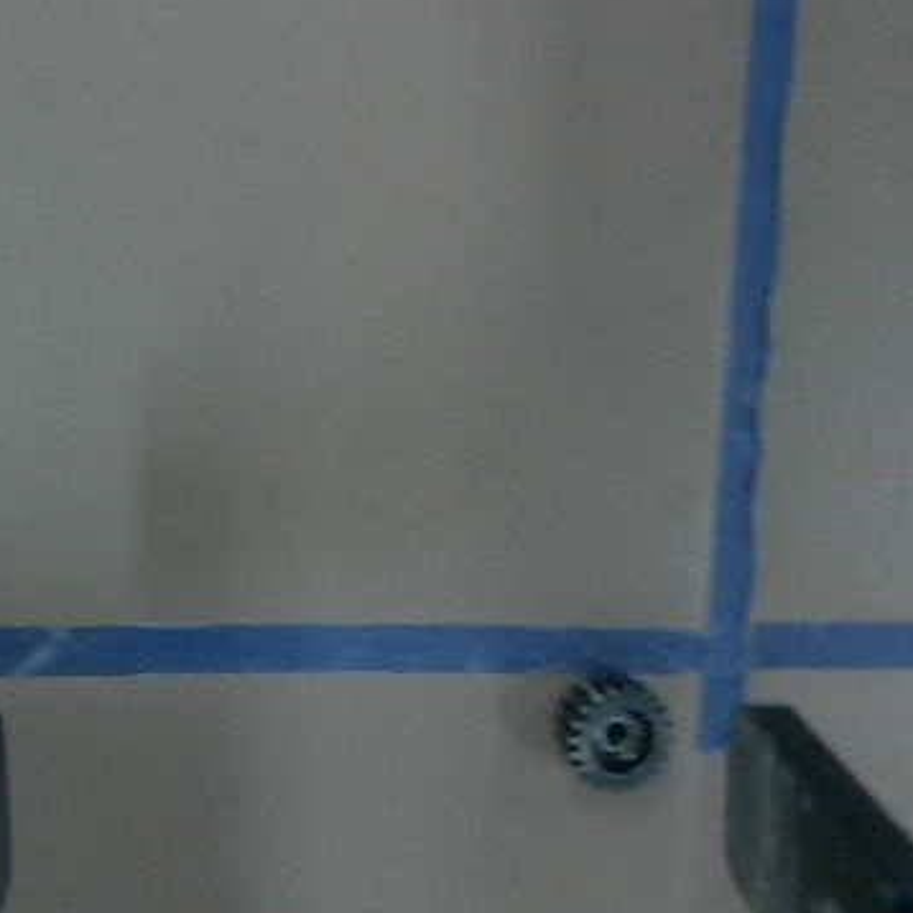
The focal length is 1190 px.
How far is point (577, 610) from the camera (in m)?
0.248
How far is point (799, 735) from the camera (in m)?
0.130
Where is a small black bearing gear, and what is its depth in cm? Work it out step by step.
Position in the image: (613, 725)
Endpoints: (597, 676), (634, 787)
Size in the image = √((634 − 597)² + (787 − 676)²) = 117 px
Physical size ≈ 2.5 cm
Distance = focal length × physical size ÷ size in the image = 1190 × 2.5 ÷ 117 = 25.4 cm
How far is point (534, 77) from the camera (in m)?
0.236
